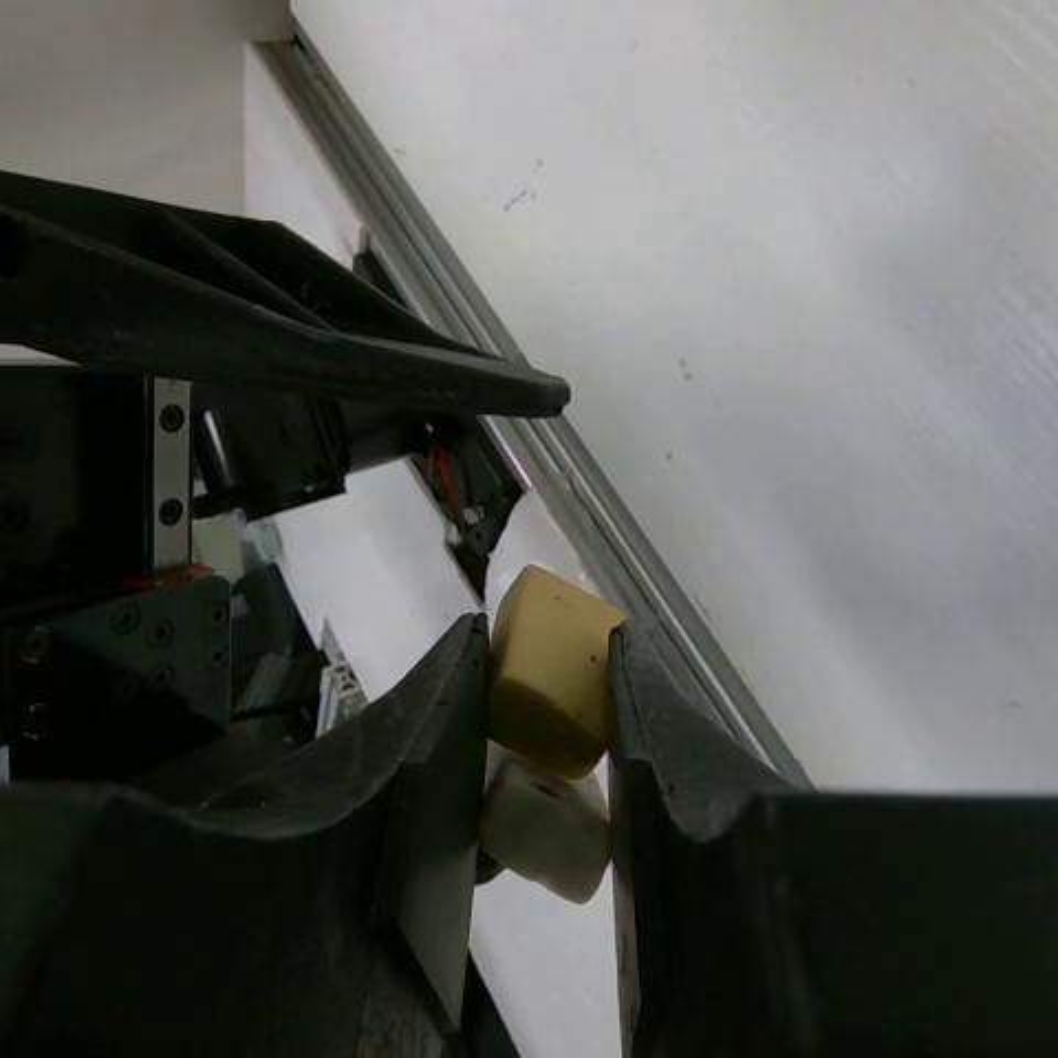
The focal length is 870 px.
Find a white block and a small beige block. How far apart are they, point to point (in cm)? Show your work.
White block: at (547, 821), depth ≈ 12.2 cm
Small beige block: at (556, 668), depth ≈ 13.2 cm
Offset across the image ≈ 2.0 cm
Depth offset = 13.2 - 12.2 = 1.0 cm
Total distance = √(offset across the image² + depth offset²) = √(2.0² + 1.0²) = 2.2 cm
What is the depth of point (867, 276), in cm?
25.5
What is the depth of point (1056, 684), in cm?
24.4
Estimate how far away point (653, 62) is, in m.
0.30
